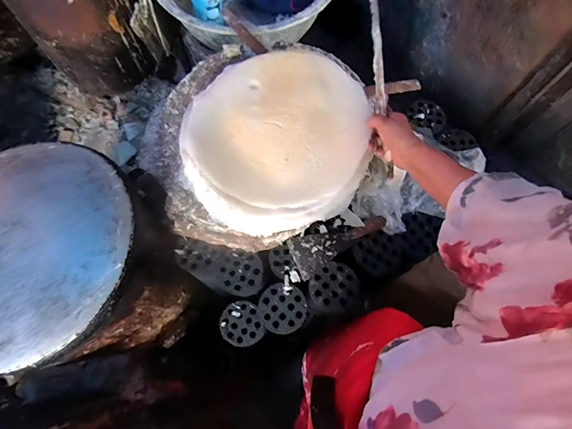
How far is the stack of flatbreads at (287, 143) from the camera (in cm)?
63.3
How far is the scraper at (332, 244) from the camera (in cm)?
69.4
